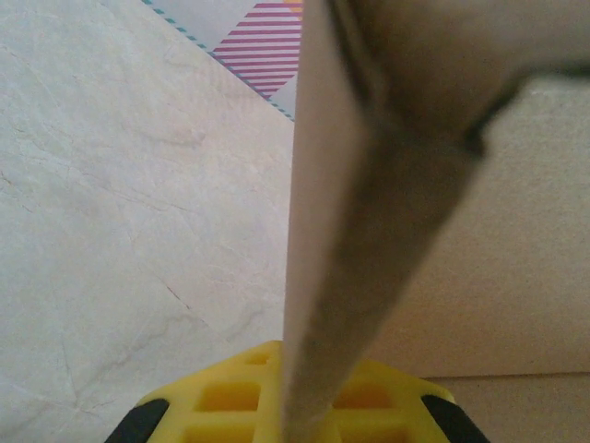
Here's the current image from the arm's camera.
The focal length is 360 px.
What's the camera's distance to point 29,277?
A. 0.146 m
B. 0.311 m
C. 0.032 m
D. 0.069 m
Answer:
A. 0.146 m
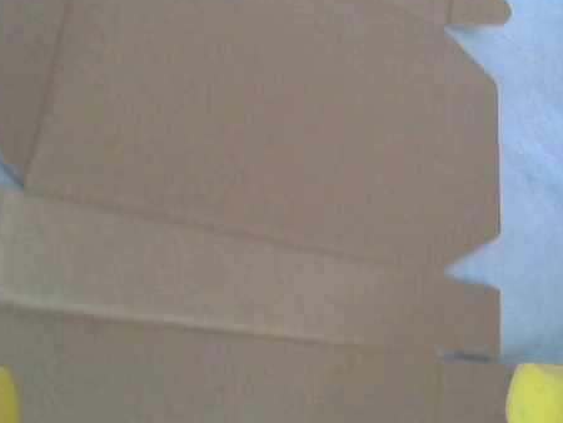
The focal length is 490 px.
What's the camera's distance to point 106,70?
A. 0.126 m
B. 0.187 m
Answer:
B. 0.187 m
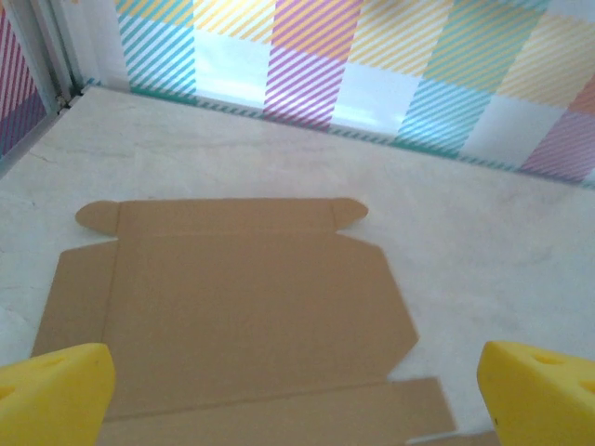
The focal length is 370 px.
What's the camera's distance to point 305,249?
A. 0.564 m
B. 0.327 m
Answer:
B. 0.327 m
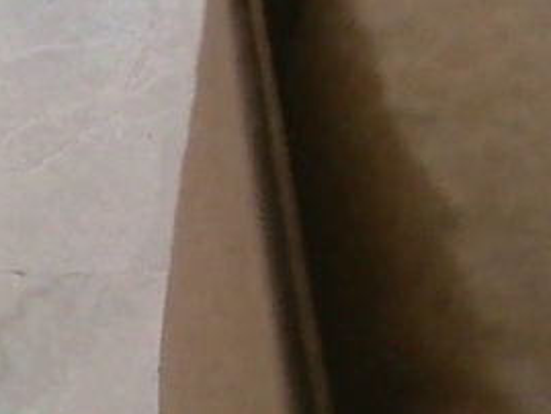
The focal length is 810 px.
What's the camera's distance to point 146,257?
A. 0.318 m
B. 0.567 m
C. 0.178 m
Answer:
C. 0.178 m
